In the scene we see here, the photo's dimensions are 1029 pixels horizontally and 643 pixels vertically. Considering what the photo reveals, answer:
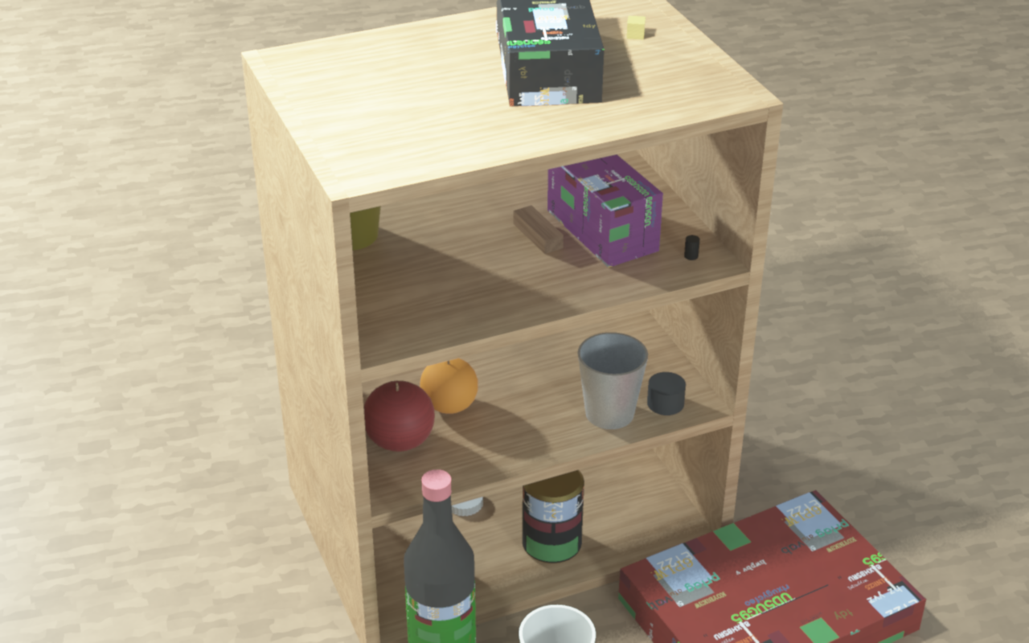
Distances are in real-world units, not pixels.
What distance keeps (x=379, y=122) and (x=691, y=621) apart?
0.678 metres

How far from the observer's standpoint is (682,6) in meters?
3.189

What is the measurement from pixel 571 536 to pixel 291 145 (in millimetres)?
626

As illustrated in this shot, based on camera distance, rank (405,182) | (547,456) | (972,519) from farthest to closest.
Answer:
1. (972,519)
2. (547,456)
3. (405,182)

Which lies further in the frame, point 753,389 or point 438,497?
point 753,389

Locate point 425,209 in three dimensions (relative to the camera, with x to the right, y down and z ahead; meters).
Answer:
(-0.102, -0.129, 1.799)

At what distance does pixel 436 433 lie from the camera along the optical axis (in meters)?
1.795

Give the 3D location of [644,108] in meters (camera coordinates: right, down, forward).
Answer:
(0.131, -0.215, 1.577)

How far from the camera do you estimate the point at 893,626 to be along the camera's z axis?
1.814 meters

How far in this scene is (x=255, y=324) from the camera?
7.628 ft

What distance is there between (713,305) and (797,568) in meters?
0.333

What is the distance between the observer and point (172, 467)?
2073 mm

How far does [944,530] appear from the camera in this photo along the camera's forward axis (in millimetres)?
1983

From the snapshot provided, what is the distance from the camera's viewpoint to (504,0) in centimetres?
163.4

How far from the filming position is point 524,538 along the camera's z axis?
191.2 cm

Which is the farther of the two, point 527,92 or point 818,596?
point 818,596

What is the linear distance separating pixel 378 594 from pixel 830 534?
1.806 ft
